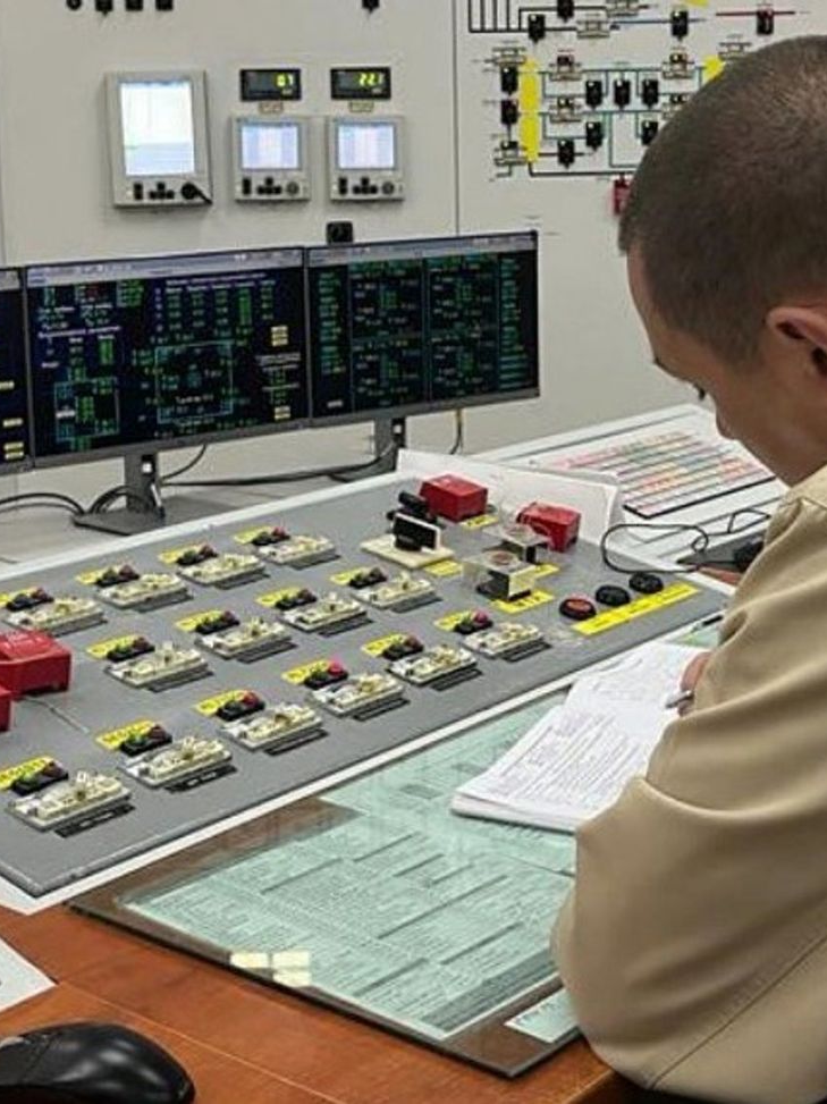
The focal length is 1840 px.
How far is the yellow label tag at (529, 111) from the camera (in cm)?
488.3
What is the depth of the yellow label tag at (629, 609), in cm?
213.7
